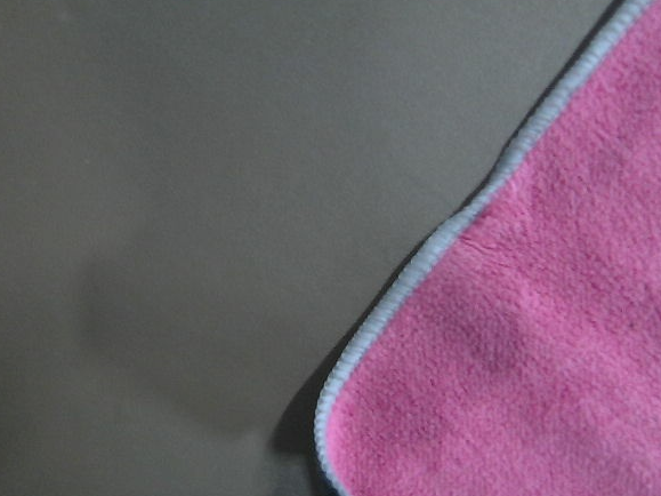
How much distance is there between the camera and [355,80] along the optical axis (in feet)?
0.541

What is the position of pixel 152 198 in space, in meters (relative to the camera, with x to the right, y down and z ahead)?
(-0.056, -0.016, 0.165)

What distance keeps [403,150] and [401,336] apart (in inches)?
2.28

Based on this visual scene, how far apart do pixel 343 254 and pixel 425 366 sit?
4.4 centimetres

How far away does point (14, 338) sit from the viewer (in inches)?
6.54

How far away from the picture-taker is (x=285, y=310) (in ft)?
0.549

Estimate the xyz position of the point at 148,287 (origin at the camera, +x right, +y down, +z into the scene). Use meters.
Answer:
(-0.057, 0.012, 0.166)

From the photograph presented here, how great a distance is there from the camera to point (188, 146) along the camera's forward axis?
16.5 centimetres

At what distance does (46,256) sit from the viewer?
0.542ft

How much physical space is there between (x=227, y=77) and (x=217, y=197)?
0.121 ft

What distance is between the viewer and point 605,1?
0.166 metres

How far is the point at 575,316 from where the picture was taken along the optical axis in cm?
16.7

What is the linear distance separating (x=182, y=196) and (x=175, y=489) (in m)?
0.095

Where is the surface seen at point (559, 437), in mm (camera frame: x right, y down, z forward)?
(72, 60, 168)

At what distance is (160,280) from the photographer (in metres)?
0.166

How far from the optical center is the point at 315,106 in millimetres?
165

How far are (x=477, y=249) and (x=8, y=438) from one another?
0.162 m

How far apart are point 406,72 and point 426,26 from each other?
0.015m
